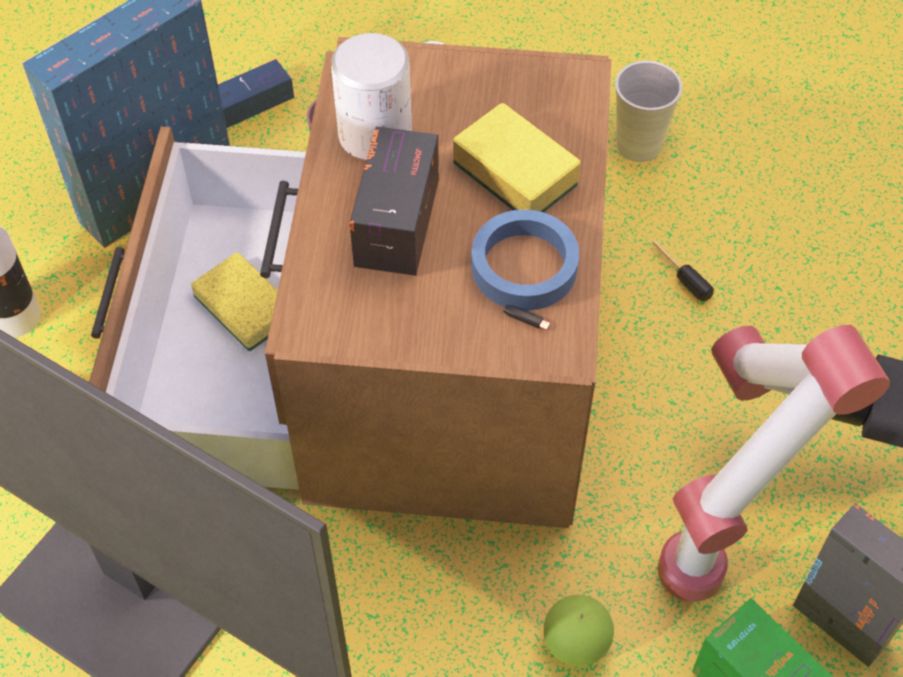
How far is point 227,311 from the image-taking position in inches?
64.03

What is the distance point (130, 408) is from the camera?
1025 mm

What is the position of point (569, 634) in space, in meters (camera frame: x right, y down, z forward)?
(0.115, 0.289, 1.388)

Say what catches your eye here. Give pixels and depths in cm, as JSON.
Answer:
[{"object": "sponge", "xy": [516, 160], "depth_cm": 137.0}]

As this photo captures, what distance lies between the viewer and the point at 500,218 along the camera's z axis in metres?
1.348

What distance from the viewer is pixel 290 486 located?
152.9cm

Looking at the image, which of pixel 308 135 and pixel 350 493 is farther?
pixel 308 135

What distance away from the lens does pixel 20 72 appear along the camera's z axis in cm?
188.3

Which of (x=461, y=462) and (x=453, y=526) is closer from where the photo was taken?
(x=461, y=462)

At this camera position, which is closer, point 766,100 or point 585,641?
point 585,641

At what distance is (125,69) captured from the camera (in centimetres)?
155.1

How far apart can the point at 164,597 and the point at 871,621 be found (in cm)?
70.8

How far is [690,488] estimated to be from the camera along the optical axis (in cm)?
136.6

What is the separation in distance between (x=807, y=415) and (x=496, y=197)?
371mm

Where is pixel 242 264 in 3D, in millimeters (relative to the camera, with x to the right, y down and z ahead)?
(-244, -87, 1664)

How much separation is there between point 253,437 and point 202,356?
0.697 feet

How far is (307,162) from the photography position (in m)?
1.430

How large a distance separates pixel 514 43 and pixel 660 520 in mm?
723
